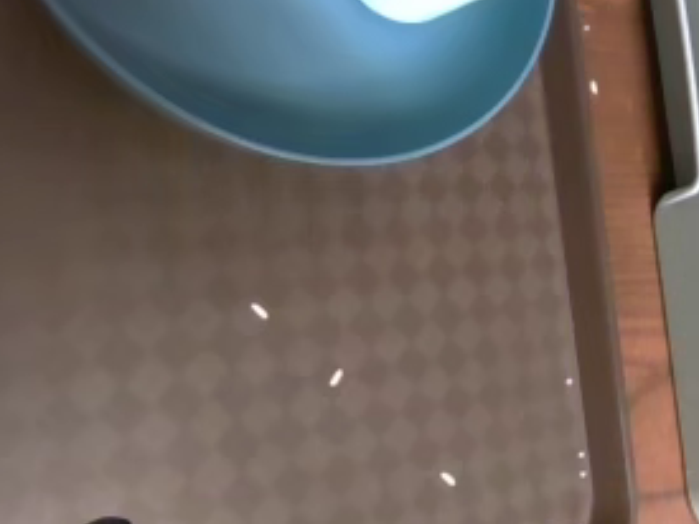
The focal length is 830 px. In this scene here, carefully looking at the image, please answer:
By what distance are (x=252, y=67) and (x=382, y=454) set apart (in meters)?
0.151

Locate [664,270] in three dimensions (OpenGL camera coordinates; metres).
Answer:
(0.157, -0.004, -0.392)

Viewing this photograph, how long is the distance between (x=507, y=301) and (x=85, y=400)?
0.166 meters

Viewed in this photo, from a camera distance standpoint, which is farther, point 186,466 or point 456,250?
point 456,250

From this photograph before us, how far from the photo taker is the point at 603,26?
39.8 centimetres

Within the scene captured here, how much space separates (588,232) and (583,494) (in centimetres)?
11.9

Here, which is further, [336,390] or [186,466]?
[336,390]

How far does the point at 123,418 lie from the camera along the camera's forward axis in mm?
285

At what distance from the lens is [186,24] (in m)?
0.306

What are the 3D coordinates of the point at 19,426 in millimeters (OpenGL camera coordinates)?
(-97, -49, -274)

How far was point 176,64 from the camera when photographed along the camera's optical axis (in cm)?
30.0

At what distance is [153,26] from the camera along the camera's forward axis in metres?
0.300

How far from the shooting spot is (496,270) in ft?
1.152

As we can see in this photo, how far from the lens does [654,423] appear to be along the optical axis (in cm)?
38.1

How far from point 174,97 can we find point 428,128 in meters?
0.087

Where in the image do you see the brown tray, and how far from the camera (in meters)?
[171, 393], 0.292 meters

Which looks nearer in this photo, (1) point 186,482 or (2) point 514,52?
(1) point 186,482

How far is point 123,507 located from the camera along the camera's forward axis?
0.282m
